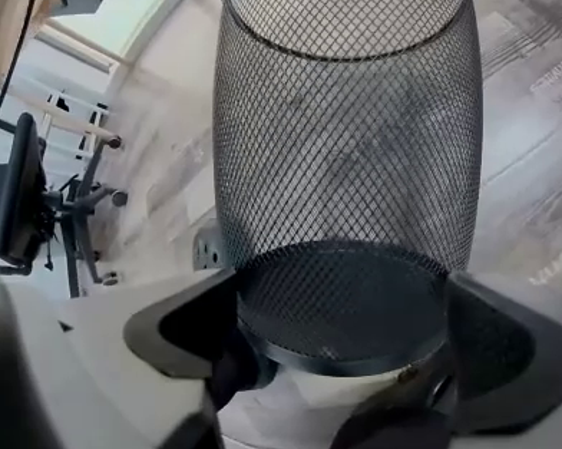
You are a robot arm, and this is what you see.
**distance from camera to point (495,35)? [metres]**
0.125 m

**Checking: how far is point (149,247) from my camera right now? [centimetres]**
64.1 cm

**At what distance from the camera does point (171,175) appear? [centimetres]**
58.0 cm

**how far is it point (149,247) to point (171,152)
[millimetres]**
278 mm

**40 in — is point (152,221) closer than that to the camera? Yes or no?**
yes

